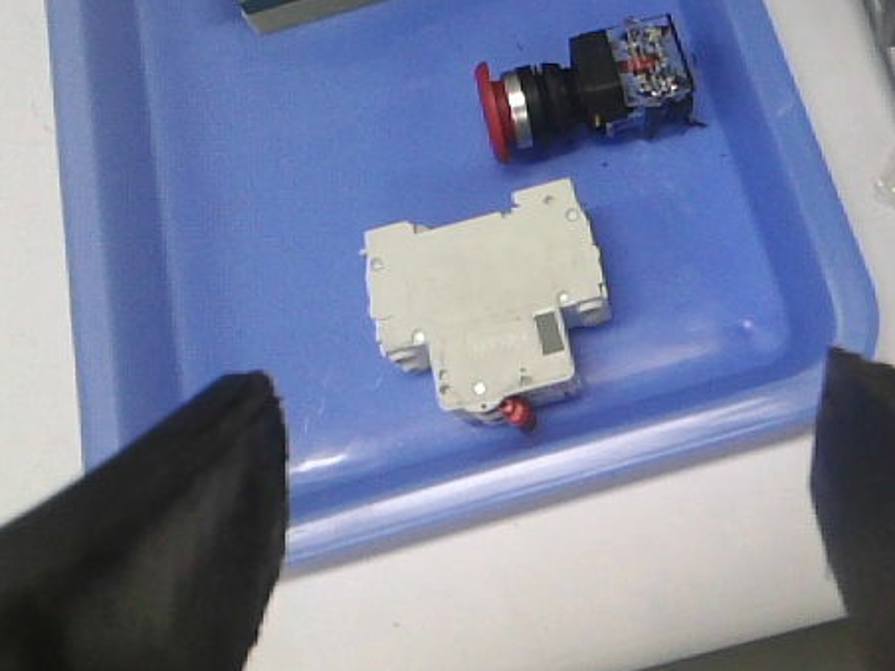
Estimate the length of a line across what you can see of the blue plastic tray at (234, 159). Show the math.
True span ≈ 26.8 cm
Edge pixels: (64, 180), (806, 121)
Span in pixels = √((806 − 64)² + (180 − 121)²) = 744 px
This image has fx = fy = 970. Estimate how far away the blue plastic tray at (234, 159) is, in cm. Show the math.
Distance from the camera = focal length × true span ÷ span in pixels = 970 × 26.8 ÷ 744 = 34.9 cm
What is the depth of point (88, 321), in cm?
33.9
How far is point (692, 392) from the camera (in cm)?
32.5
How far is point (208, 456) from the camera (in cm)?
9.1
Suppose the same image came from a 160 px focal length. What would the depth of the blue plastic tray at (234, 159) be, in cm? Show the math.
Distance from the camera = focal length × true span ÷ span in pixels = 160 × 26.8 ÷ 744 = 5.8 cm
